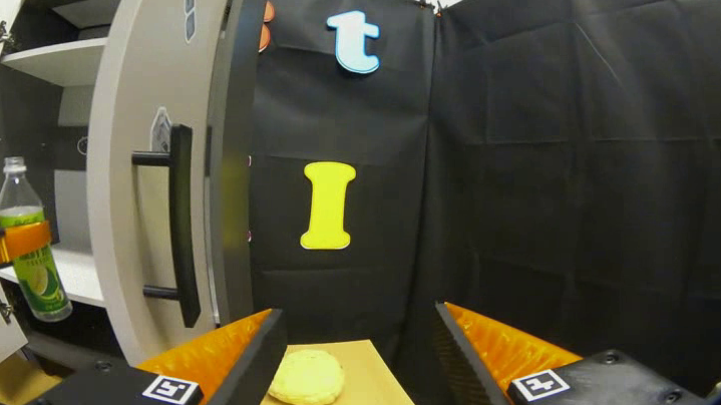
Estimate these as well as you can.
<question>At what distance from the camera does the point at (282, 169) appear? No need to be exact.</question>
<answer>Estimated at 984 mm.</answer>
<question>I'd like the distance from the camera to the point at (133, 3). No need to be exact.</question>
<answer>116 mm, roughly.</answer>
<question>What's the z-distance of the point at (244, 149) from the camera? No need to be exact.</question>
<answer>It's about 572 mm away.</answer>
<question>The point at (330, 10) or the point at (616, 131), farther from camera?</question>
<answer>Farther: the point at (330, 10)</answer>
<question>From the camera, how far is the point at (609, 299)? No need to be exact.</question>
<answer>The depth is 565 mm.</answer>
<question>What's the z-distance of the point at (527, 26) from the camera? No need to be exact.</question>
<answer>752 mm from the camera.</answer>
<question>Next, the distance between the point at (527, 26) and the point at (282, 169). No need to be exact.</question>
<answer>My estimate is 937 mm.</answer>
